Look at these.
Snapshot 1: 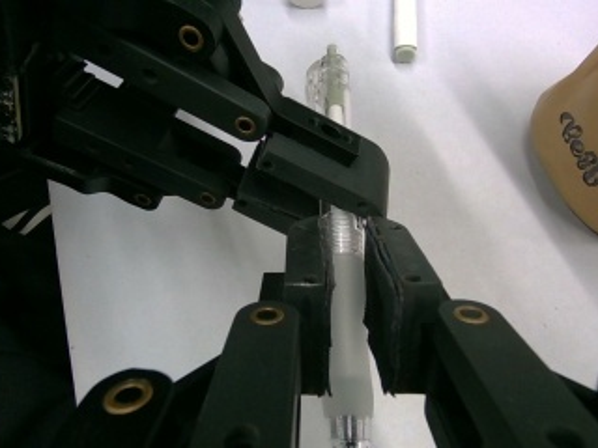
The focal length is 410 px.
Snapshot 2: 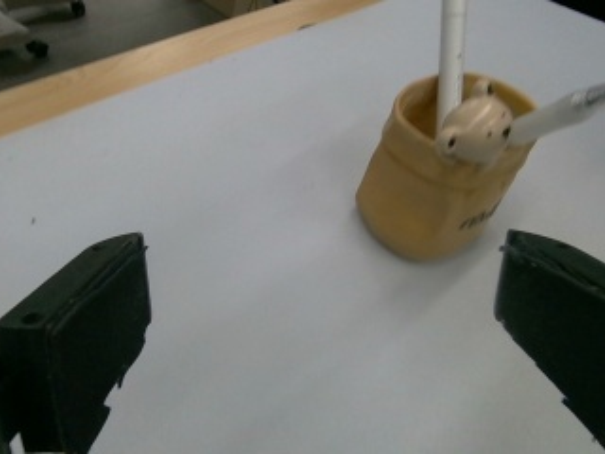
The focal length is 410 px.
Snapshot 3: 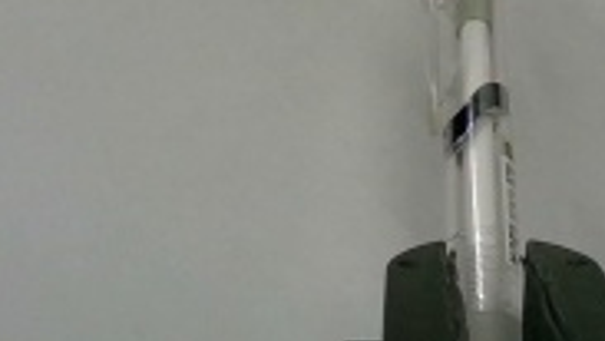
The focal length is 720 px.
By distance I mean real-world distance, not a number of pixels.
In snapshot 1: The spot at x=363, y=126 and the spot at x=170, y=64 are 14cm apart.
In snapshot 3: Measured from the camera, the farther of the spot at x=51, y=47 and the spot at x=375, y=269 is the spot at x=51, y=47.
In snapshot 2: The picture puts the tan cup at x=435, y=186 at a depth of 20cm.
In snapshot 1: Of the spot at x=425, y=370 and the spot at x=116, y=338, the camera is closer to the spot at x=425, y=370.
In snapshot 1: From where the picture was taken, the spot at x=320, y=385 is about 8cm away.
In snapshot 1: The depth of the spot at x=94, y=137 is 11cm.
